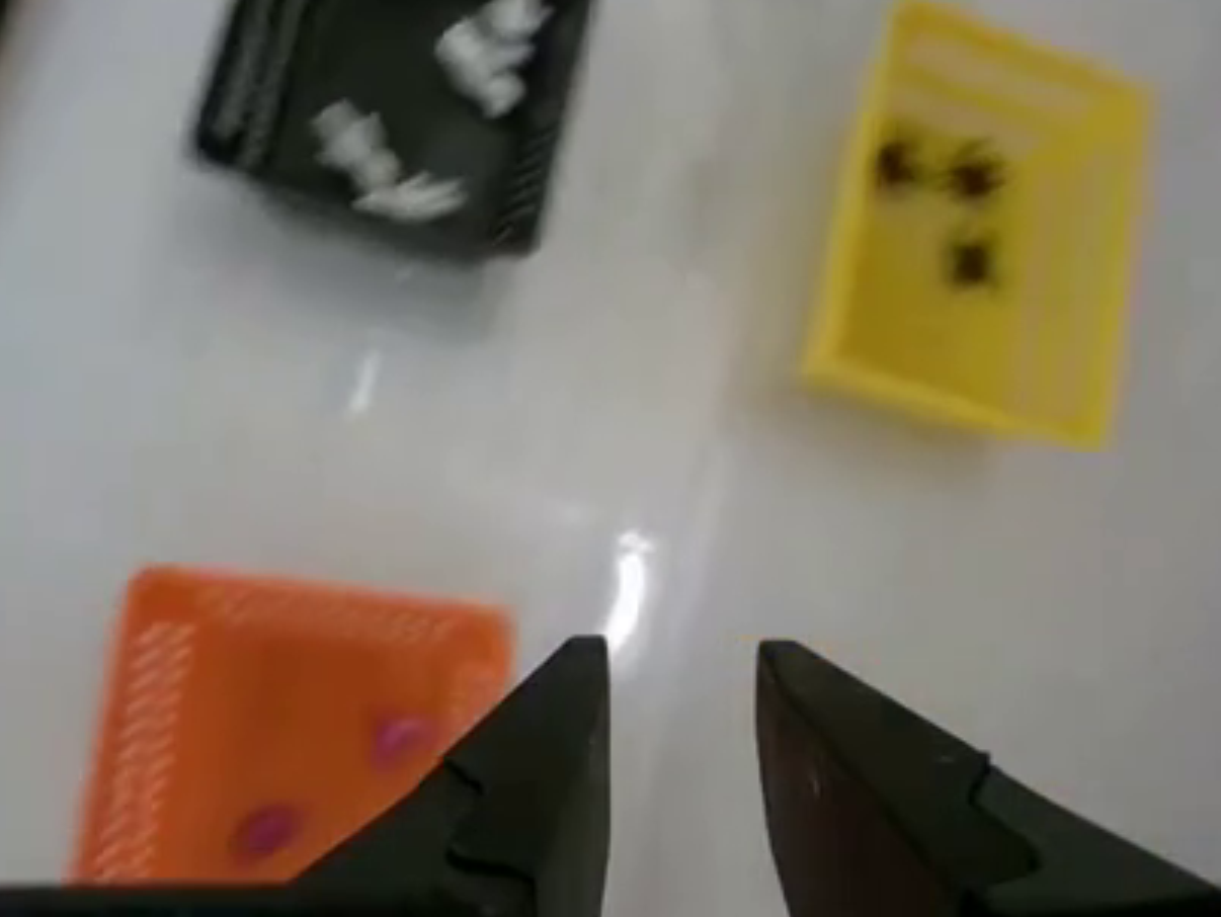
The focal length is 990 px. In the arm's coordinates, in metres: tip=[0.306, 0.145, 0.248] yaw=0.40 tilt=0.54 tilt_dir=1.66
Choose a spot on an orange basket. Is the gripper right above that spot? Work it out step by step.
Orange basket: pixel (271, 751)
Going straight down, the gripper lands at: (501, 678)
Gap right in the image ≈ -0.079 m
Gap up in the image ≈ -0.024 m
Image right, in the arm's axes = (cos(yaw), sin(yaw)) = (cos(0.40), sin(0.40)) = (0.921, 0.389)
Image up, in the arm's axes = (-sin(yaw), cos(yaw)) = (-0.389, 0.921)
Move = gap right × image right + gap up × image up = -0.079 × (0.921, 0.389) + (-0.024) × (-0.389, 0.921) = (-0.063, -0.053) m
New position = tip + move = (0.306, 0.145) + (-0.063, -0.053) = (0.243, 0.092) m
Distance to move = √((-0.063)² + (-0.053)²) = 0.082 m
Lined up (within 0.02 m)? 0.082 ≥ 0.02, so no
